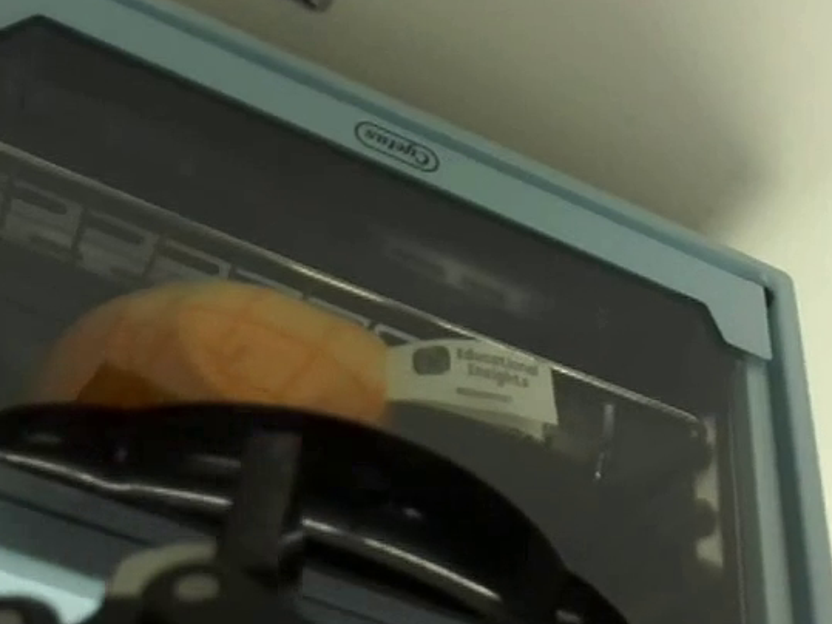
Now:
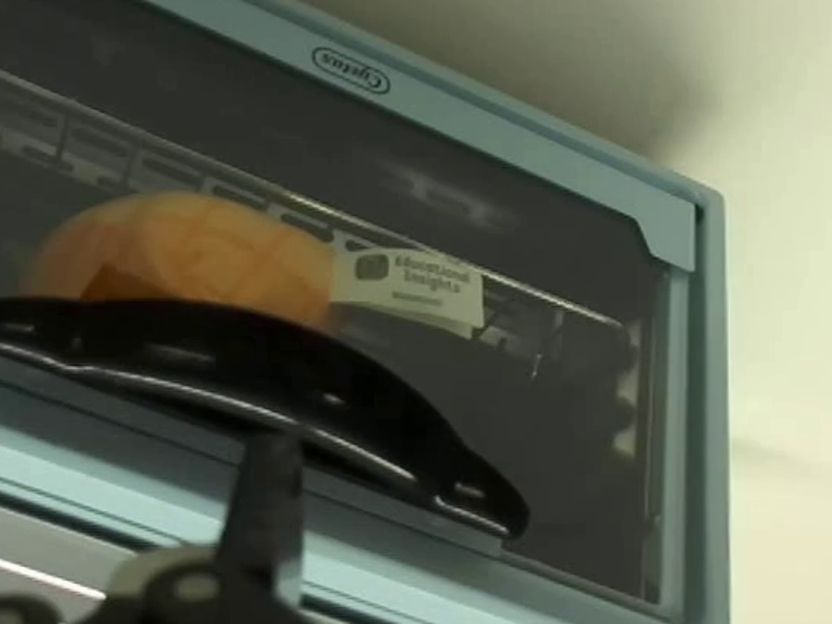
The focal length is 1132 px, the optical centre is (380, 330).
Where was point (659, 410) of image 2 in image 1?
[749, 512]
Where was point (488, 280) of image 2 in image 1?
[555, 372]
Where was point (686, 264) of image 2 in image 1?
[761, 352]
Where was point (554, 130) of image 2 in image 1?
[613, 209]
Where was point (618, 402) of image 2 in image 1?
[697, 505]
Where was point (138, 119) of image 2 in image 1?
[168, 200]
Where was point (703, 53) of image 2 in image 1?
[765, 125]
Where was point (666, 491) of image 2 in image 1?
[769, 609]
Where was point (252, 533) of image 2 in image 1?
on the gripper
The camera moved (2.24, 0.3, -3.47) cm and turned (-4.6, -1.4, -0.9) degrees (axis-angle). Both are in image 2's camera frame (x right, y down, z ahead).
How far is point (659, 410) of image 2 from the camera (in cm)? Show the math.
Same point in image 1: (749, 512)
Lens distortion: small
Without the rotation = (749, 512) rotated by (4.6, 1.4, 0.9) degrees = (774, 427)
Parallax in x = 774 − 659 = 115 px
Pixels from centre = 774 − 380 = 394 px
Depth = (focal length × move right − pixels from centre × move ahead) / parallax = (1132 × 2.24 − 394 × (-3.47)) / 115 = (2535.68 − (-1367.18)) / 115 = 3902.86 / 115 = 33.9 cm
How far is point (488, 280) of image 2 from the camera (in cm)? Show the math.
Same point in image 1: (555, 372)
Lens distortion: small
Without the rotation = (555, 372) rotated by (4.6, 1.4, 0.9) degrees = (584, 284)
Parallax in x = 584 − 488 = 96 px
Pixels from centre = 584 − 380 = 204 px
Depth = (focal length × move right − pixels from centre × move ahead) / parallax = (1132 × 2.24 − 204 × (-3.47)) / 96 = (2535.68 − (-707.88)) / 96 = 3243.56 / 96 = 33.8 cm
